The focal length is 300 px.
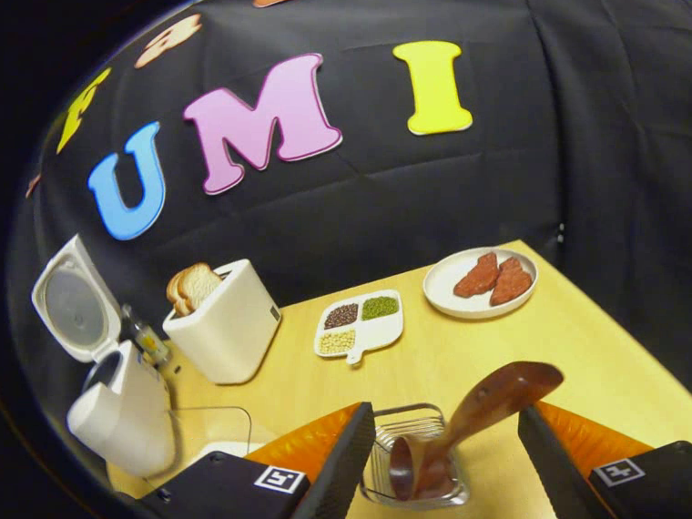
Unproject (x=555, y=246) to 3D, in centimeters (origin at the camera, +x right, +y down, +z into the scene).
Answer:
(63.3, -5.8, 72.6)

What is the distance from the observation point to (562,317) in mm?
302

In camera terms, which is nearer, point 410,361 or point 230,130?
point 410,361

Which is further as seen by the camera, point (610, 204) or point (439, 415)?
point (610, 204)

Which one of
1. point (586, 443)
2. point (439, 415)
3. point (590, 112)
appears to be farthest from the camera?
point (590, 112)

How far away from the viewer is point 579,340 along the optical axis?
0.833 feet

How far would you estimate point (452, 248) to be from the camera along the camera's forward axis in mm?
716

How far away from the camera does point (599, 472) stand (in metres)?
0.036

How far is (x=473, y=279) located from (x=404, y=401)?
263 mm

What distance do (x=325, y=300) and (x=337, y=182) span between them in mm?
298

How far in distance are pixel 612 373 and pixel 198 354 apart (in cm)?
58.6

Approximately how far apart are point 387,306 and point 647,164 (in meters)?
0.713

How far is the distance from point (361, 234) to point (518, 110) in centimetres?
56.0

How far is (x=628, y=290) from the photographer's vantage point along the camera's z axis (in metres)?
0.503

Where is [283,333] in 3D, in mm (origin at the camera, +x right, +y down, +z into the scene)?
(-131, 159, 556)

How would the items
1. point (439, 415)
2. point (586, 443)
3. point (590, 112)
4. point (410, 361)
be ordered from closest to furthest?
point (586, 443) < point (439, 415) < point (410, 361) < point (590, 112)

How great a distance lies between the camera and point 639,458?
0.031m

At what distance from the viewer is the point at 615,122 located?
408 millimetres

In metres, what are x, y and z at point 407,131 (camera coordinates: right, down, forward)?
(0.119, -0.339, 0.611)

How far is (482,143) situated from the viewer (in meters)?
0.617

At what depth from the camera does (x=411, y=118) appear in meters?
0.600

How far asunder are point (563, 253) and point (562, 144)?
0.400 m

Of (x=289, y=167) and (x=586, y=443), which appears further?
(x=289, y=167)
